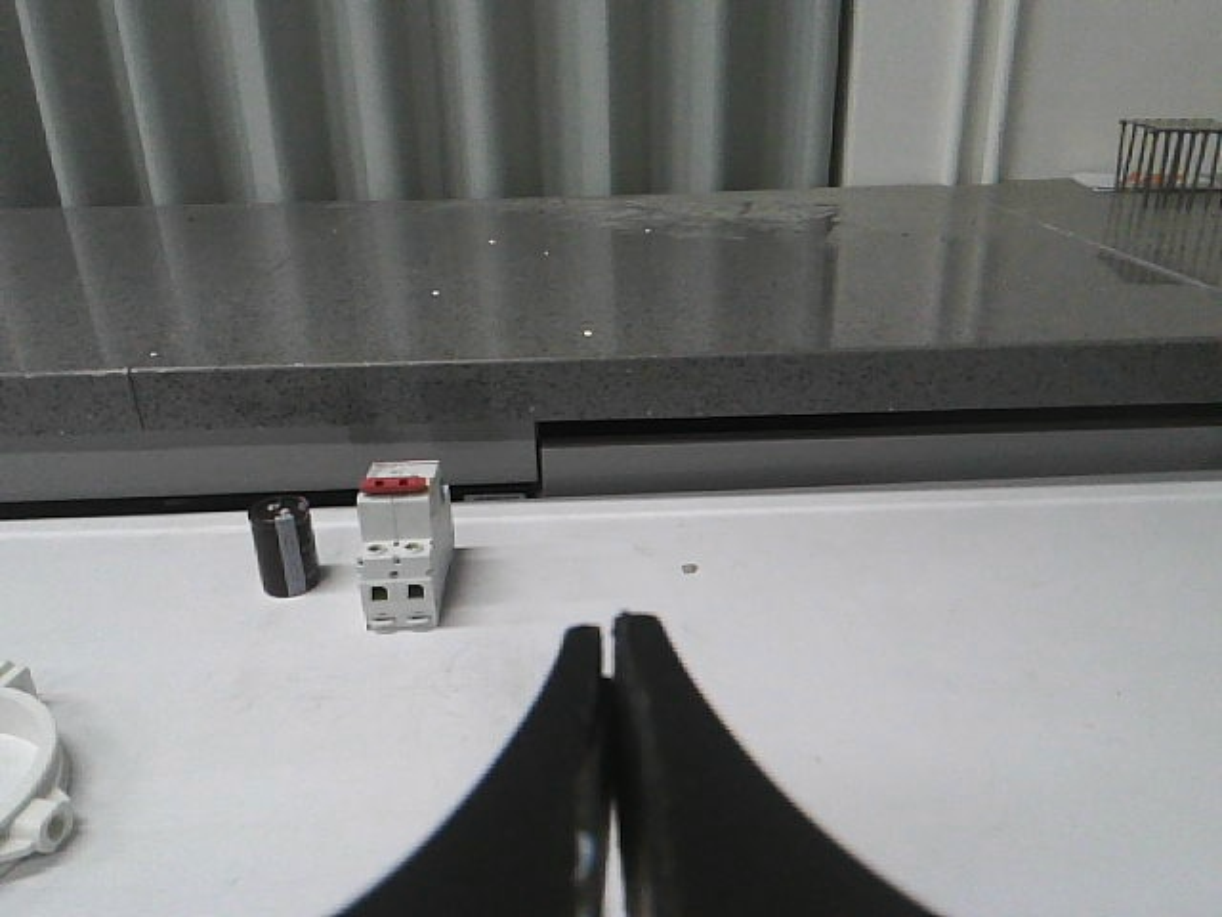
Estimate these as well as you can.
Q: Please estimate the real-world length of the dark cylinder, taking its longest visible dimension. (Unit: millimetres)
A: 51 mm
Q: Estimate the camera's range to the dark cylinder. (Unit: millimetres)
A: 478 mm
